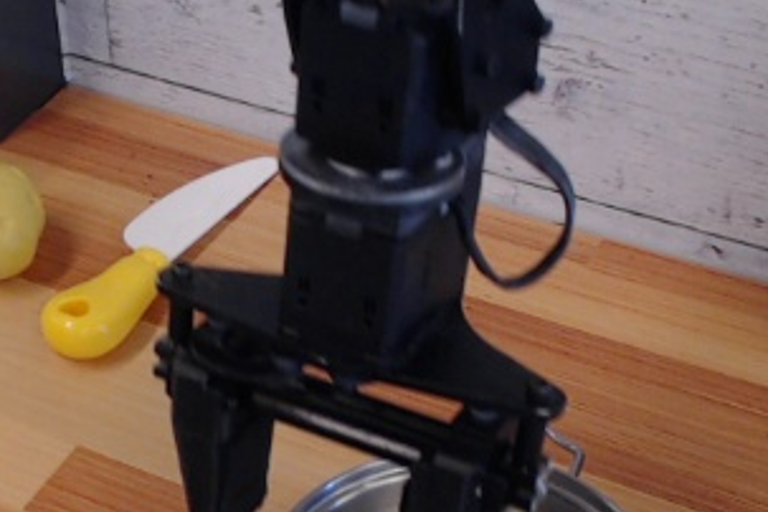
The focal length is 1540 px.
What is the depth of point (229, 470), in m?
0.38
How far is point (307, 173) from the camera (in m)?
0.32
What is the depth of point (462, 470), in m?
0.34
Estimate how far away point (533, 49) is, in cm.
32.4
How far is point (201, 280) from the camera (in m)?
0.37
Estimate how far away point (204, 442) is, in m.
0.37
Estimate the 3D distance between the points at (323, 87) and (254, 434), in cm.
10.5
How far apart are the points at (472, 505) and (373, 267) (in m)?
0.06
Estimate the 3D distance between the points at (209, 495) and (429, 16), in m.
0.14
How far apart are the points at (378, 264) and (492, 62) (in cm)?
4.8
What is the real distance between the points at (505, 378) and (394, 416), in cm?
3.0
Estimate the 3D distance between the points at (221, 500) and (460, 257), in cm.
8.5
